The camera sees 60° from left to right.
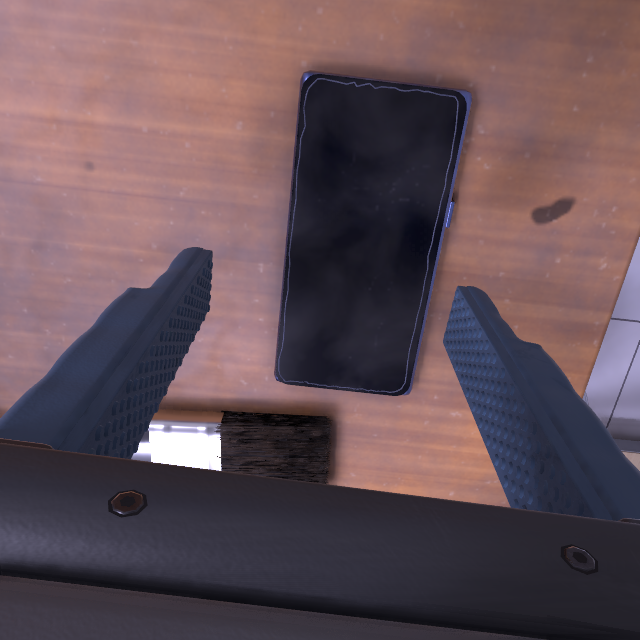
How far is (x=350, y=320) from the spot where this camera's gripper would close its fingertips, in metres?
0.06

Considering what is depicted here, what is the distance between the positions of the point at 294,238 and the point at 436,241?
6.4 centimetres

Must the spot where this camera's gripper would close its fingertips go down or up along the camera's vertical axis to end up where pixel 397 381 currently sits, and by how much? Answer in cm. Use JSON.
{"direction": "down", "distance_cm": 4.0}

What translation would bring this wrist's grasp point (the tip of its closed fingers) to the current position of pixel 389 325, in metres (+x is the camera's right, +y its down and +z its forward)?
(0.029, 0.011, 0.061)

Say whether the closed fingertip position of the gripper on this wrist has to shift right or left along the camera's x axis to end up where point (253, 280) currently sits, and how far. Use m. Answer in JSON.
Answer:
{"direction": "left", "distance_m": 0.037}

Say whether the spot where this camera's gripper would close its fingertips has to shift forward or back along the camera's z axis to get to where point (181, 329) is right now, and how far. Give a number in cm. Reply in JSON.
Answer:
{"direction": "back", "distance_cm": 4.3}

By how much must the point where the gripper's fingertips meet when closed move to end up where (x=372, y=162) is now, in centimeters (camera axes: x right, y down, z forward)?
(1.8, -5.9, 3.0)

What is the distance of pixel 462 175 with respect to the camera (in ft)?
0.81

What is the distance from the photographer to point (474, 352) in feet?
0.57

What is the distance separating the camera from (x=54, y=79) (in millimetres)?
236

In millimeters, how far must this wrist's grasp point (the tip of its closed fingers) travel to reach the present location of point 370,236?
56

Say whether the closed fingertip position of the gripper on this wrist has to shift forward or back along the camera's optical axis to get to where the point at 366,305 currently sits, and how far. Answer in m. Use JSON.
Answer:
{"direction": "forward", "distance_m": 0.057}

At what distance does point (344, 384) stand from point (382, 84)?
0.463 feet

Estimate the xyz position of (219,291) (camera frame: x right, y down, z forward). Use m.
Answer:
(-0.049, -0.014, 0.273)

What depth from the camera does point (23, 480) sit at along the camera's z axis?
71mm

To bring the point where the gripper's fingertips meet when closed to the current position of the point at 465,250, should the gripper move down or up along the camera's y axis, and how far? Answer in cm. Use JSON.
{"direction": "up", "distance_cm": 2.4}

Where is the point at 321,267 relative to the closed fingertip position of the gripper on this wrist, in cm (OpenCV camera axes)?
(-0.4, -1.6, 5.0)

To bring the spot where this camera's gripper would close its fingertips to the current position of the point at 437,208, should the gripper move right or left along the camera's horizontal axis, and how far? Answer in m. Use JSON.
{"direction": "right", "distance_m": 0.048}

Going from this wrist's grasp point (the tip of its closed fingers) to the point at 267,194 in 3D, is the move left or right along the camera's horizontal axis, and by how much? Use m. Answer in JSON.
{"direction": "left", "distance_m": 0.028}

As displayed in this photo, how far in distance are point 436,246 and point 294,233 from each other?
65mm
